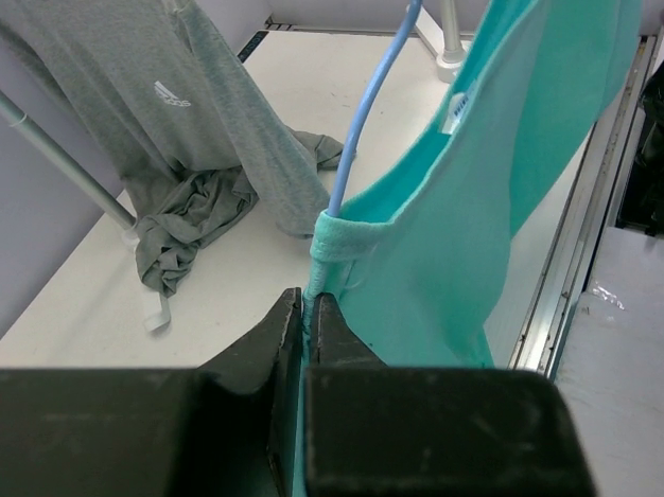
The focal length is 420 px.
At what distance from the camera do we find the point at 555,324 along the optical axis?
1.471ft

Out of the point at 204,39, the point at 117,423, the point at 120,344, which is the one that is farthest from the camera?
the point at 120,344

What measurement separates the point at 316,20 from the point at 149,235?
0.618 m

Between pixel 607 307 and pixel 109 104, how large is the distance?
0.647 meters

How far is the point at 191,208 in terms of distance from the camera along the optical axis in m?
0.663

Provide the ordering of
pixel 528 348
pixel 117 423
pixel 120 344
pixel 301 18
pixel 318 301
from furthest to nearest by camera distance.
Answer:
pixel 301 18
pixel 120 344
pixel 528 348
pixel 318 301
pixel 117 423

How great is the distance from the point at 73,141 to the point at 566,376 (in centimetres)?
78.2

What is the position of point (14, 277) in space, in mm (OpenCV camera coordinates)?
(-515, 46, 659)

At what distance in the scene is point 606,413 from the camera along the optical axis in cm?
39.3

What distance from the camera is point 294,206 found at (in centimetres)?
47.2

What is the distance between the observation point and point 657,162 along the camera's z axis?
1.574 feet

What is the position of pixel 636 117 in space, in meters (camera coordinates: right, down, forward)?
(0.404, -0.174, 0.554)

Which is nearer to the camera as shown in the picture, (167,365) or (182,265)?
(167,365)

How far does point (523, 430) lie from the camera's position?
1.25 inches

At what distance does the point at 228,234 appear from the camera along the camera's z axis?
63.7cm

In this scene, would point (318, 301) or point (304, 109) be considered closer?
point (318, 301)

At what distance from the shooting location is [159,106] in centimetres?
50.1

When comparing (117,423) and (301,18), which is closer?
(117,423)

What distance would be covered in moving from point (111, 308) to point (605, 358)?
0.644 m

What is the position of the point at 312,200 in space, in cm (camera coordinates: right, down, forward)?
(-2.2, -5.3, 46.6)

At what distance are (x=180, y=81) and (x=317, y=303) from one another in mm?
386

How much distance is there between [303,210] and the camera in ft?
1.563

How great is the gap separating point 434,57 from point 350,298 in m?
0.685
